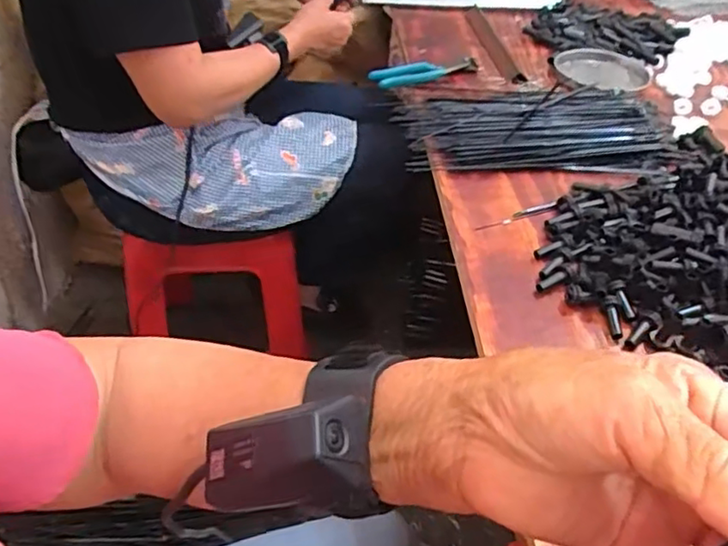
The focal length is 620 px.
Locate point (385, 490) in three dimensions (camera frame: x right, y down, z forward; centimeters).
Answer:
(0.9, 8.7, 24.8)

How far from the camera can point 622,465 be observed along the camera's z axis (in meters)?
0.188

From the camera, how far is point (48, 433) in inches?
10.33

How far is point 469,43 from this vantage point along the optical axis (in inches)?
38.49

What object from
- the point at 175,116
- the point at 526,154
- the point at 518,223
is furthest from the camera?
the point at 175,116

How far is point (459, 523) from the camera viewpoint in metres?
1.146

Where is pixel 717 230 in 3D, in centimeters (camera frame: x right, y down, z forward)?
(33.2, -4.0, 58.2)

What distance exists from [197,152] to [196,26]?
173 millimetres

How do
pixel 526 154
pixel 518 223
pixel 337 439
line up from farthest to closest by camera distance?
pixel 526 154, pixel 518 223, pixel 337 439

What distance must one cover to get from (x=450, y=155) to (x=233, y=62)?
31.1cm

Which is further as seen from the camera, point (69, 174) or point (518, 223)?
point (69, 174)

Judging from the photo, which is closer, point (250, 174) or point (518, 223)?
point (518, 223)

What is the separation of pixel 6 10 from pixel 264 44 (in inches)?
28.07

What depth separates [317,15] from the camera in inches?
37.49

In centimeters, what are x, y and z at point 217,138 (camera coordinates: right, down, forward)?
(-22.0, -20.2, 92.8)

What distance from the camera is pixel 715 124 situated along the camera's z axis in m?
0.807

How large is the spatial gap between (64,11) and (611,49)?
2.563 ft

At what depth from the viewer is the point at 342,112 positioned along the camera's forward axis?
101.3 centimetres

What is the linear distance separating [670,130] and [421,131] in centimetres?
30.9

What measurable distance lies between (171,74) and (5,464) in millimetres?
597

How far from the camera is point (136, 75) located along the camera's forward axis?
0.753 m

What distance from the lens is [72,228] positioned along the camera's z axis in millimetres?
1465

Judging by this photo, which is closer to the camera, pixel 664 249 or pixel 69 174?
pixel 664 249
